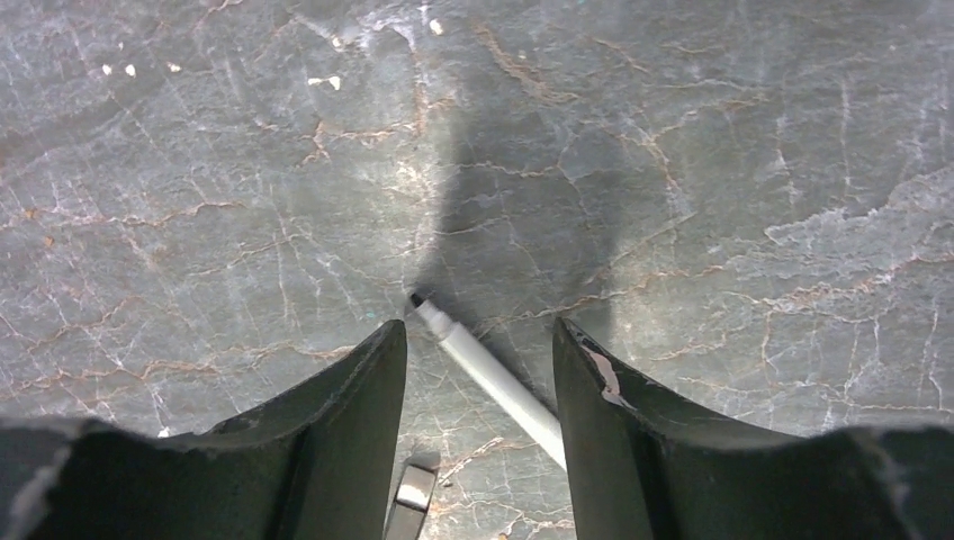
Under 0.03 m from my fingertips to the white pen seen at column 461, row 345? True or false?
true
